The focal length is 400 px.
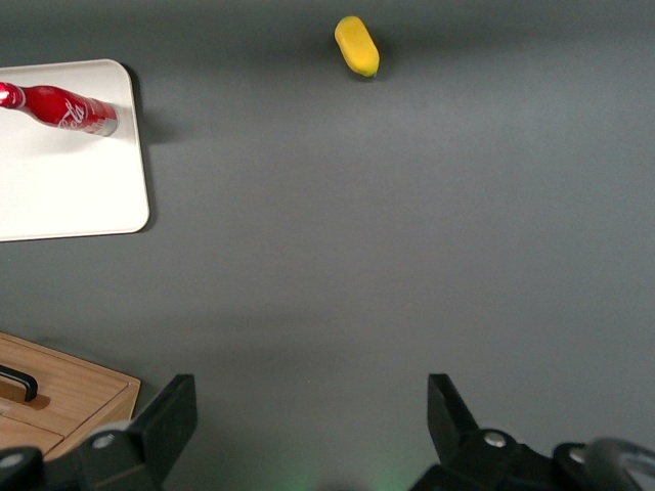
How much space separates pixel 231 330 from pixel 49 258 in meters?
0.328

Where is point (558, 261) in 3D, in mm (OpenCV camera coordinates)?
(367, 25, 635)

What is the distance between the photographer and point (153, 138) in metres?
0.620

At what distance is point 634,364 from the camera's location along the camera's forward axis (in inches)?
25.96

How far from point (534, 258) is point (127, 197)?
26.23 inches

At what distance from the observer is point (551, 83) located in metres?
0.594

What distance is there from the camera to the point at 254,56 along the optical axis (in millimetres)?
598

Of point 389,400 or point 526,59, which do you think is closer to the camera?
point 526,59

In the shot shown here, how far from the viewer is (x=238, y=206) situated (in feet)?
2.077

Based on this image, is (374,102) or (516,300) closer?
(374,102)

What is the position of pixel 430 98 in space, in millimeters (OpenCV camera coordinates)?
(150, -226, 602)

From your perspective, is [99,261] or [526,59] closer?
[526,59]

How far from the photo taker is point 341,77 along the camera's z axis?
600 millimetres

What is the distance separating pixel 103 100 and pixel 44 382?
1.478 ft

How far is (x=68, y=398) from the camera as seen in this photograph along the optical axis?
1.949 ft

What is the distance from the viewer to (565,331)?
0.653 m

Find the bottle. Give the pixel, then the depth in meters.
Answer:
[68,110], 0.508 meters

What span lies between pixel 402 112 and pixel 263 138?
21.9 centimetres

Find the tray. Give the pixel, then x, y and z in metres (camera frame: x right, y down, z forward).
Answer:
[61, 194], at (-0.440, -0.083, 0.636)
